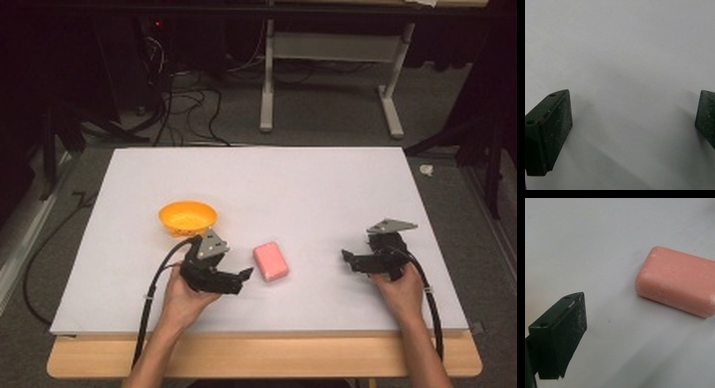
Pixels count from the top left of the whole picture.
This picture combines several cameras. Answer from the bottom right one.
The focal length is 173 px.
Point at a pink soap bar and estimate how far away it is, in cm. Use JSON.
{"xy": [682, 281], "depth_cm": 14.9}
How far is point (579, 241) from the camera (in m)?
0.22
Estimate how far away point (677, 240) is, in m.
0.23
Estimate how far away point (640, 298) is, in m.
0.17
